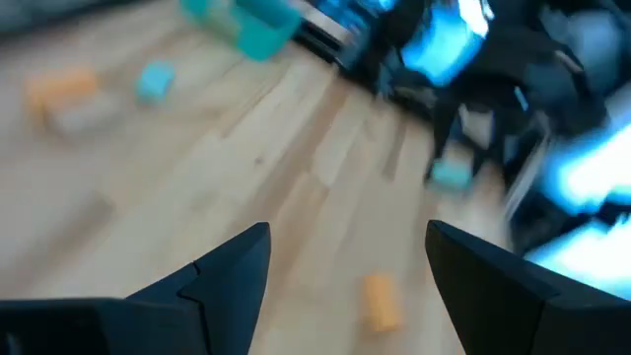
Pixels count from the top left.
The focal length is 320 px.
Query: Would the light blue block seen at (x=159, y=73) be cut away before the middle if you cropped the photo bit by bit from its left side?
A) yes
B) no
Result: A
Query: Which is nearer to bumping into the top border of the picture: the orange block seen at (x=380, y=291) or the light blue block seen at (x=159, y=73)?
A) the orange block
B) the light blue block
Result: B
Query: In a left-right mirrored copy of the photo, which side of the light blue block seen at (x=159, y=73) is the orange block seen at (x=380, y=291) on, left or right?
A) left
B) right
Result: A
